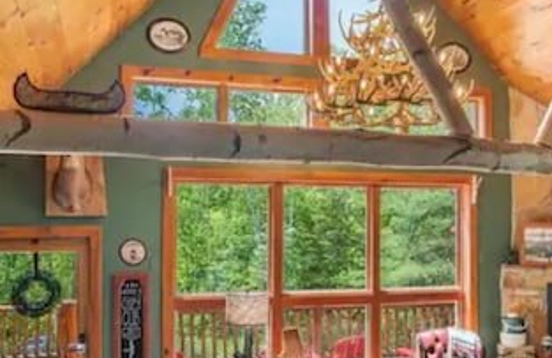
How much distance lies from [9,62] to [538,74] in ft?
16.2

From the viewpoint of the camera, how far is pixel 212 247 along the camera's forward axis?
6.17 meters

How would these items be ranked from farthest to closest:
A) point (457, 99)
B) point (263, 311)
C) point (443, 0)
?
1. point (443, 0)
2. point (263, 311)
3. point (457, 99)

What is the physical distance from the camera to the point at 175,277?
5.98 meters

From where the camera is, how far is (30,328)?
18.9 ft

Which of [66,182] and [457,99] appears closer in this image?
[457,99]

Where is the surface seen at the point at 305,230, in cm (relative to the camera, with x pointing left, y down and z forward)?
(-32, 54, 640)

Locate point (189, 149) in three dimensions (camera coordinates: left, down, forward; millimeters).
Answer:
(387, -132, 2814)

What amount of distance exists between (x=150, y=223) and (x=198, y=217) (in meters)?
0.49

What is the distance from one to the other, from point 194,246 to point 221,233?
291 mm

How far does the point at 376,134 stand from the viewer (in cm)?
311

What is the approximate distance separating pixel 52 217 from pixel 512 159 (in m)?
4.11

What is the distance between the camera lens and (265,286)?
245 inches

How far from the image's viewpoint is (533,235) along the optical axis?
21.7 ft

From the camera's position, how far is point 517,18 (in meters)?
5.81

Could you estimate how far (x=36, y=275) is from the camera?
5707 mm

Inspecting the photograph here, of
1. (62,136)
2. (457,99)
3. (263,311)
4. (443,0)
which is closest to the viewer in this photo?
(62,136)

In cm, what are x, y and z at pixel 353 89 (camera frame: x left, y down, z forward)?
(-46, -52, 364)

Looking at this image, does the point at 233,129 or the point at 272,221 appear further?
the point at 272,221

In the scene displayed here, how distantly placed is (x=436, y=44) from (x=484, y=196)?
5.72 feet

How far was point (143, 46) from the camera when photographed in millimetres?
5993

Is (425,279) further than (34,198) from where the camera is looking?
Yes

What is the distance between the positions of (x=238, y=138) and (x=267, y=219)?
3466 millimetres
